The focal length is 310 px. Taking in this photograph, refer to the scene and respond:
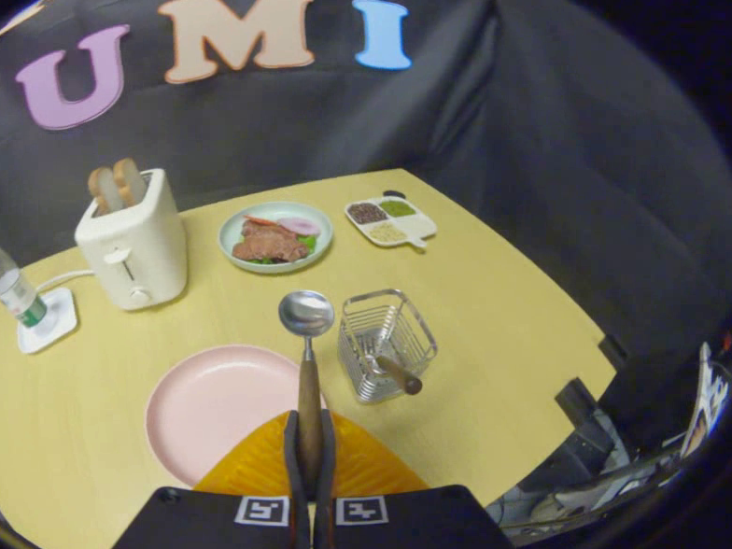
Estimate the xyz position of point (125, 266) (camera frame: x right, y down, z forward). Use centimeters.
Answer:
(-29.7, -1.8, 29.6)

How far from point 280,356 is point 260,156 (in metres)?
0.579

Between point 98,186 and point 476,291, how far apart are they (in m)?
0.606

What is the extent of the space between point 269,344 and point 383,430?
184 millimetres

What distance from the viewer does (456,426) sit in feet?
0.991

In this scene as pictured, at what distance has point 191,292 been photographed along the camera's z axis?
0.398 metres

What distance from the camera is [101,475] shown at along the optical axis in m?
0.162

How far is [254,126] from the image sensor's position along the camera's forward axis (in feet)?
1.971

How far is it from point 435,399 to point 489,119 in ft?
3.201

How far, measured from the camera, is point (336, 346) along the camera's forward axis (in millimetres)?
372

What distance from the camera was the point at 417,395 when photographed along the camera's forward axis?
0.333 metres

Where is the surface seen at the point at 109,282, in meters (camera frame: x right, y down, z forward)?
(-0.336, 0.005, 0.301)

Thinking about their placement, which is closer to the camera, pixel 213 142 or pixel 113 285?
pixel 113 285

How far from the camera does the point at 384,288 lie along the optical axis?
0.468 metres

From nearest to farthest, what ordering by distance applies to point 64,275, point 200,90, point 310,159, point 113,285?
point 113,285
point 64,275
point 200,90
point 310,159

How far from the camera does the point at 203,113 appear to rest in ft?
1.692

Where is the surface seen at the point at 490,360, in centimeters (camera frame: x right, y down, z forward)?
(17.5, 13.0, 38.0)

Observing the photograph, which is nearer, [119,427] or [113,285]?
[119,427]

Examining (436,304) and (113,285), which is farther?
(436,304)

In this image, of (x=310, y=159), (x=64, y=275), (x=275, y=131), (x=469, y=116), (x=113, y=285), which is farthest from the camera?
(x=469, y=116)

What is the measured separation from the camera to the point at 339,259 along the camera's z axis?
0.504 meters

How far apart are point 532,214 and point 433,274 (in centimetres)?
54.6

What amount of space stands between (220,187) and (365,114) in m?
0.427
